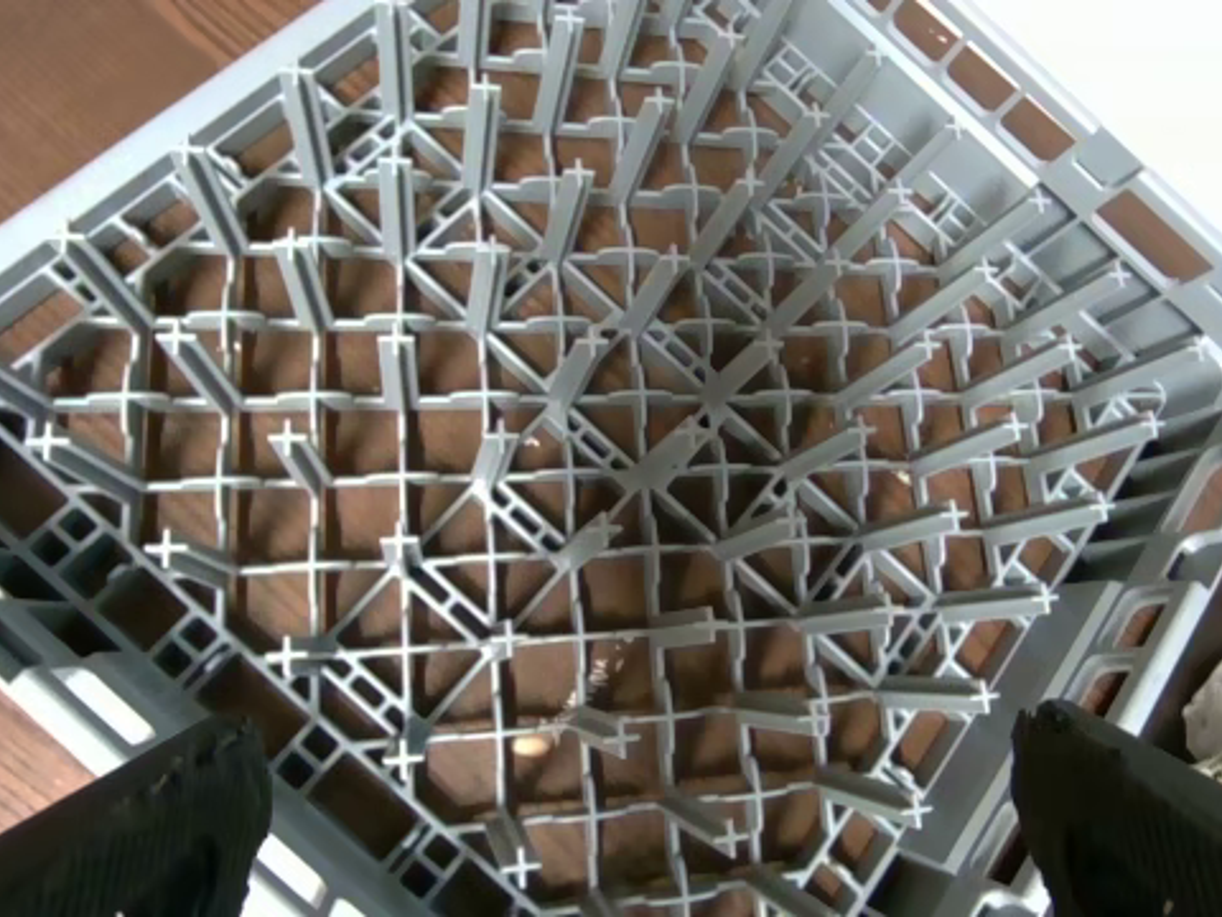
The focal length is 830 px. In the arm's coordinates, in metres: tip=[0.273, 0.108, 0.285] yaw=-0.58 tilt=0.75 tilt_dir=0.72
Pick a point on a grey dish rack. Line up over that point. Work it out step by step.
Grey dish rack: at (574, 462)
Where the gripper would land: (464, 697)
Error right in the image ≈ 0.046 m
Error up in the image ≈ 0.111 m
Image right, in the arm's axes = (cos(yaw), sin(yaw)) = (cos(-0.58), sin(-0.58)) = (0.836, -0.548)
Image up, in the arm's axes = (-sin(yaw), cos(yaw)) = (0.548, 0.836)
Move = error right × image right + error up × image up = 0.046 × (0.836, -0.548) + 0.111 × (0.548, 0.836) = (0.099, 0.068) m
Target = tip + move = (0.273, 0.108) + (0.099, 0.068) = (0.372, 0.176) m
Length of the move = √(0.099² + 0.068²) = 0.120 m
Already lined up (within 0.02 m)? 0.120 ≥ 0.02, so no
